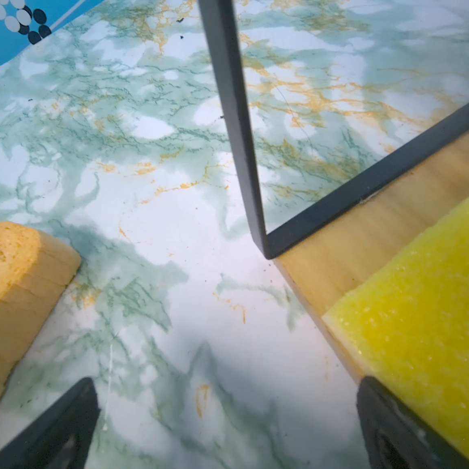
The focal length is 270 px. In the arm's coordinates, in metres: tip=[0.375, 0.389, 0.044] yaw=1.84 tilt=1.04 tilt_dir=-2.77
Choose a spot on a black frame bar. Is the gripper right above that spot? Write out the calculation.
Black frame bar: at (360, 183)
Spot straight below the gripper: (235, 397)
Error right in the image ≈ 0.069 m
Error up in the image ≈ 0.089 m
Image right, in the arm's axes = (cos(yaw), sin(yaw)) = (cos(1.84), sin(1.84)) = (-0.266, 0.964)
Image up, in the arm's axes = (-sin(yaw), cos(yaw)) = (-0.964, -0.266)
Move = error right * image right + error up * image up = 0.069 * (-0.266, 0.964) + 0.089 * (-0.964, -0.266) = (-0.104, 0.043) m
Goal = tip + move = (0.375, 0.389) + (-0.104, 0.043) = (0.271, 0.432) m
Distance to move = sqrt((-0.104)^2 + 0.043^2) = 0.113 m
Lined up (within 0.02 m)? 0.113 >= 0.02, so no
